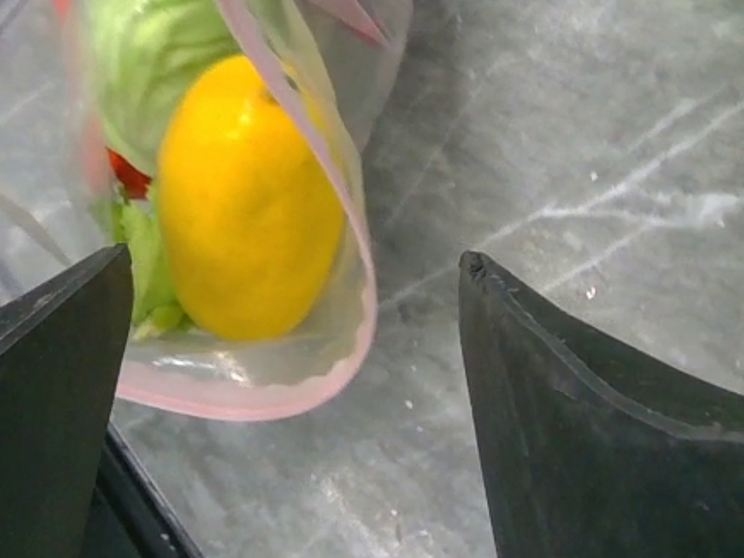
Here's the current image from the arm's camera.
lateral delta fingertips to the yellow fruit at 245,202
That's 1.5 cm to the left.
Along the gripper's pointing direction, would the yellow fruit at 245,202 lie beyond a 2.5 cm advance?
Yes.
